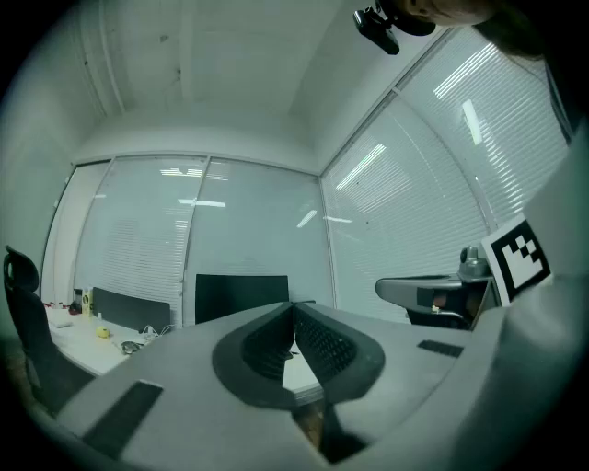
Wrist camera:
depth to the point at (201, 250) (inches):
37.0
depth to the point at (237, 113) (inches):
58.4
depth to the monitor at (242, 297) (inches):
31.0
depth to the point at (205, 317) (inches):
25.2
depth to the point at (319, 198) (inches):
58.4
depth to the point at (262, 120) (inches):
62.6
